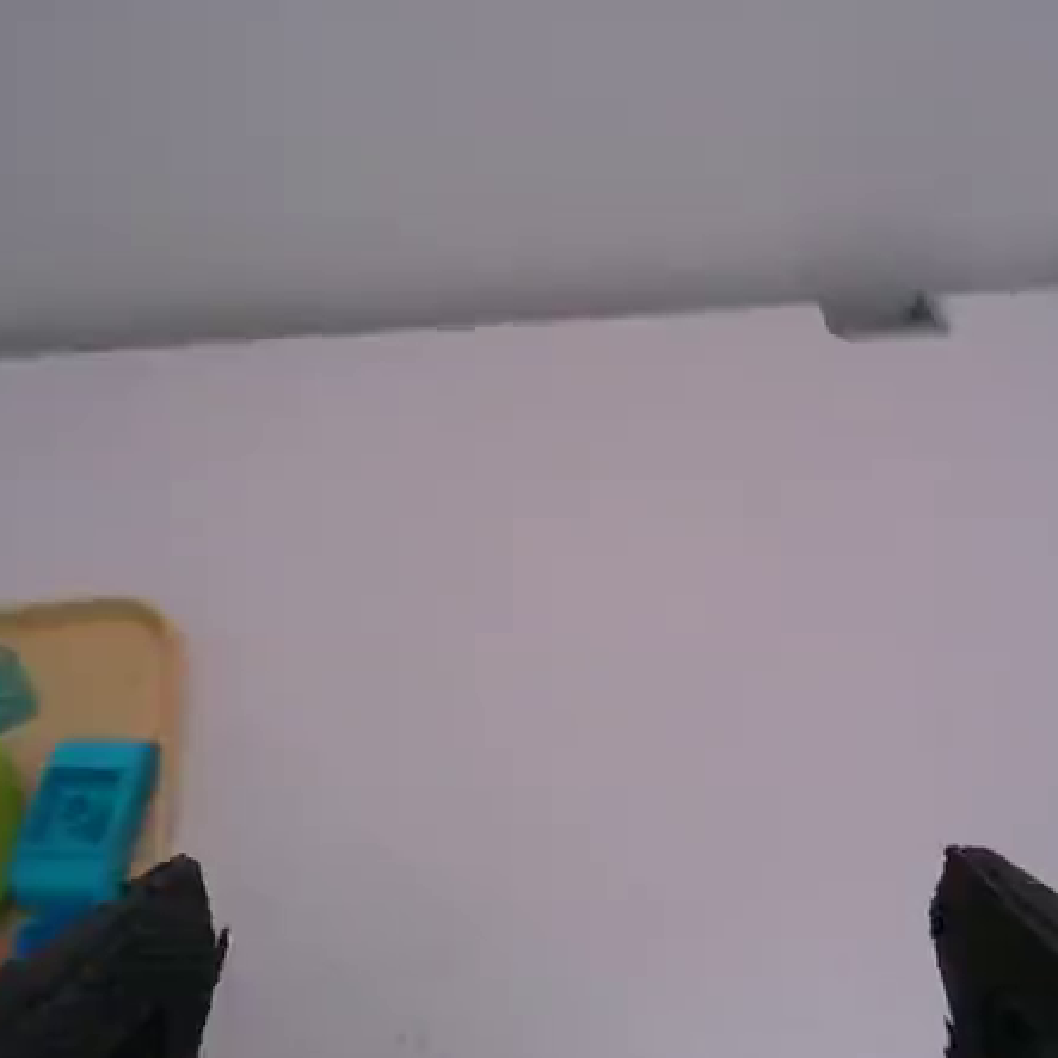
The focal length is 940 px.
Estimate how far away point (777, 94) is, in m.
0.440
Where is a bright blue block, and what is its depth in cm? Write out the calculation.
Position in the image: (87, 810)
Opposite edges: (55, 909), (109, 741)
Size in pixels = √((109 - 55)² + (909 - 741)²) = 176 px
True size ≈ 6.0 cm
Depth = focal length × true size / size in pixels = 940 × 6.0 / 176 = 32.0 cm
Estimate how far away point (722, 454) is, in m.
0.462
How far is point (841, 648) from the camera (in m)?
0.396
